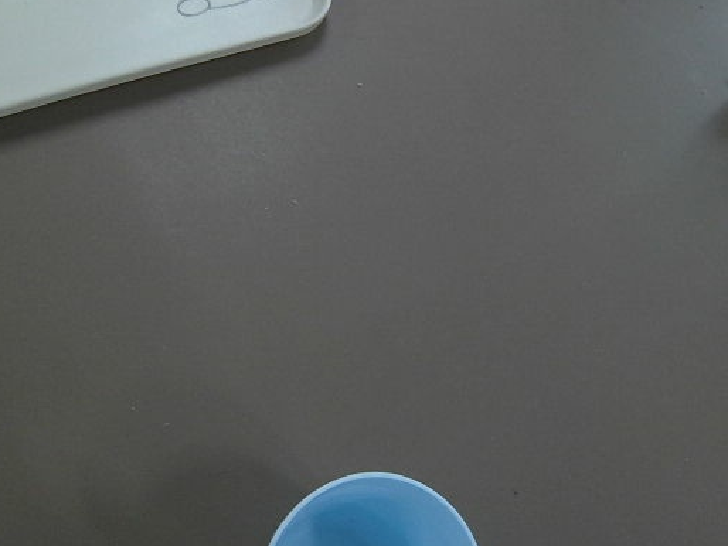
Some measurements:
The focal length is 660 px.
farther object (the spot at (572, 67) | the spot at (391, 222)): The spot at (572, 67)
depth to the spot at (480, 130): 0.393m
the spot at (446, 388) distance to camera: 0.327m
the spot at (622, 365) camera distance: 0.356m
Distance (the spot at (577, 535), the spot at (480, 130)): 0.228m
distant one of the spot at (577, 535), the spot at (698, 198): The spot at (698, 198)
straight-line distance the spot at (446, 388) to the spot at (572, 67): 0.238m
